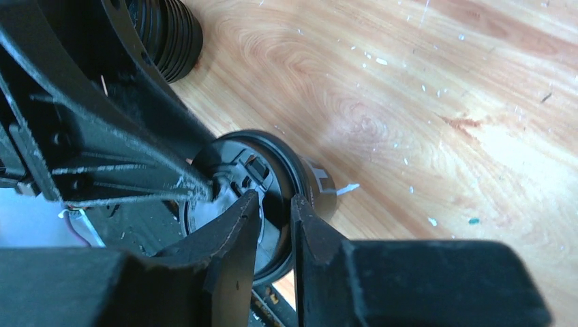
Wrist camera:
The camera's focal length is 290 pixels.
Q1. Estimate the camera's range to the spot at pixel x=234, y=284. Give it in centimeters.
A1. approx. 9.5 centimeters

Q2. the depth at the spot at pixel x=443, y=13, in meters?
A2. approx. 0.205 meters

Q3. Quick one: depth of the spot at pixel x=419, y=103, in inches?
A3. approx. 8.4 inches

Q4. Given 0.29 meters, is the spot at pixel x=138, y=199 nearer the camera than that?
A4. yes

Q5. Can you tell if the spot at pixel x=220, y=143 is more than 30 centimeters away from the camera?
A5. no

